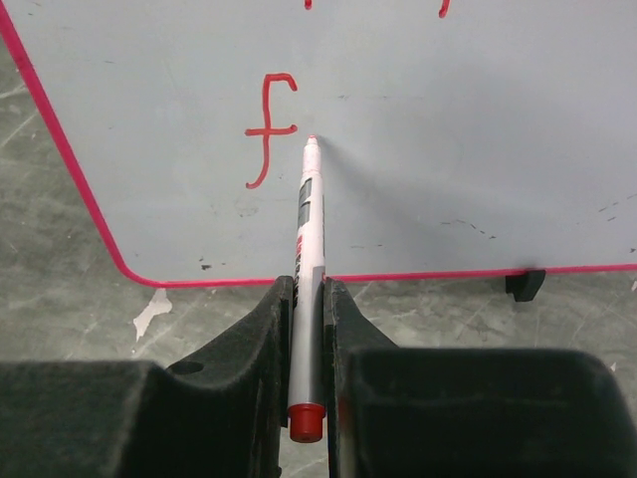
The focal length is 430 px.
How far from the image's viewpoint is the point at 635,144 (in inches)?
8.73

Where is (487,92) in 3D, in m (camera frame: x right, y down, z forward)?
(0.078, -0.067, 0.195)

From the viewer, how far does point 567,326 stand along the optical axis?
0.326m

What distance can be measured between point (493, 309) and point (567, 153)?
0.455ft

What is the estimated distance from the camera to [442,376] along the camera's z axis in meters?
0.034

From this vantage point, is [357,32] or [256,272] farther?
[256,272]

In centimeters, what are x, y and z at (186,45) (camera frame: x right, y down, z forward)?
(-5.3, -7.8, 17.3)

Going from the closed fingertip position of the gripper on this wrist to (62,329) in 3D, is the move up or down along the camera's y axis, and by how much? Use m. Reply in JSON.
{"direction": "down", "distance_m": 0.044}

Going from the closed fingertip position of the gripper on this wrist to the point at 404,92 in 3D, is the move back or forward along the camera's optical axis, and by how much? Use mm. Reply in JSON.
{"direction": "forward", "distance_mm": 44}

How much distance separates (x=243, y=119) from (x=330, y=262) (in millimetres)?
113

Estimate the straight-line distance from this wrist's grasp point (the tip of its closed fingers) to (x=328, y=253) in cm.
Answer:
12.3

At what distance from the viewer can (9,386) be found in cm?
3.5

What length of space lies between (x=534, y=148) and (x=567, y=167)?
1.10 inches

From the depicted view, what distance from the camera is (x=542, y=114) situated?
0.673ft

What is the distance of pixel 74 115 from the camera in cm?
19.4

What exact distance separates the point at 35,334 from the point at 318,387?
271 millimetres

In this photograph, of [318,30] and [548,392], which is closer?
[548,392]

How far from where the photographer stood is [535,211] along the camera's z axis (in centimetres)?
25.5

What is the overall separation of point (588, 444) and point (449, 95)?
189 mm

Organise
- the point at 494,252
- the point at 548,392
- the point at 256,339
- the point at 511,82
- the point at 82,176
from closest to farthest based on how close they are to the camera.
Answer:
the point at 548,392 < the point at 256,339 < the point at 511,82 < the point at 82,176 < the point at 494,252

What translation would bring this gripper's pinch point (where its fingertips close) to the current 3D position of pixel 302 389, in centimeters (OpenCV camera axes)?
(-0.3, 2.0, -4.1)

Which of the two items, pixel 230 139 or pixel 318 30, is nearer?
pixel 318 30

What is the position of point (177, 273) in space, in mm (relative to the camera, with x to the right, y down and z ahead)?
(-90, 22, 278)

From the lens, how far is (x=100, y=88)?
18.5 centimetres

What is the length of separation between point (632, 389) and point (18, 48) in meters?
0.438

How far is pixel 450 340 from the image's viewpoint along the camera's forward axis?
1.038 feet

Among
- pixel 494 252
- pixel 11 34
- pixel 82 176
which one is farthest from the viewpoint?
pixel 494 252
